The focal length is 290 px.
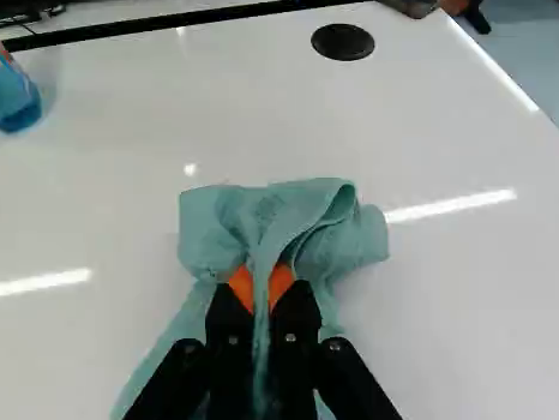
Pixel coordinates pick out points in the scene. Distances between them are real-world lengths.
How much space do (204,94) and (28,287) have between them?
11.08 inches

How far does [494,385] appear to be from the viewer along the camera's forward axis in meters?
0.214

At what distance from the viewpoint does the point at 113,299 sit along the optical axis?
0.746 feet

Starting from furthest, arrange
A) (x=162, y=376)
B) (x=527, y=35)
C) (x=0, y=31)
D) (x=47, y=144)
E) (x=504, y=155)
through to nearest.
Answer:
(x=527, y=35)
(x=0, y=31)
(x=504, y=155)
(x=47, y=144)
(x=162, y=376)

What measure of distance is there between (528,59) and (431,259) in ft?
7.419

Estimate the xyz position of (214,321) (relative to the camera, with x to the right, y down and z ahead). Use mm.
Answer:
(-30, 50, 125)

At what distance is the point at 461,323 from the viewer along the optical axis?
23.7cm

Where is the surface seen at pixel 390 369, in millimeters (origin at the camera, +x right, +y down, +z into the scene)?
(83, 120, 215)

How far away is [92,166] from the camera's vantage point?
0.297m

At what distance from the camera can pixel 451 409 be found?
20.4cm

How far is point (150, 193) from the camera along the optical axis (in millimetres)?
284

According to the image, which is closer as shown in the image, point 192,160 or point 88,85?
point 192,160

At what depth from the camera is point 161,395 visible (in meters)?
0.097

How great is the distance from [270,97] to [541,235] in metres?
0.319

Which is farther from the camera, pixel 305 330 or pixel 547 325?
pixel 547 325

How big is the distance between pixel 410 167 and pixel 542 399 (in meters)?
0.221

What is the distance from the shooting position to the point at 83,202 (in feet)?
0.899

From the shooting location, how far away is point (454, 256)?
268 millimetres

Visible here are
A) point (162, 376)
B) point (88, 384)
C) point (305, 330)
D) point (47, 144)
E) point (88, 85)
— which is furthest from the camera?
point (88, 85)

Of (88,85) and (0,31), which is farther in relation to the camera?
(0,31)

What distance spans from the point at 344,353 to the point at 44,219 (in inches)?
11.73

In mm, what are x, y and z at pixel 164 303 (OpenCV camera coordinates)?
(-96, 78, 229)

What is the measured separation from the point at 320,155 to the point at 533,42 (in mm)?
2430
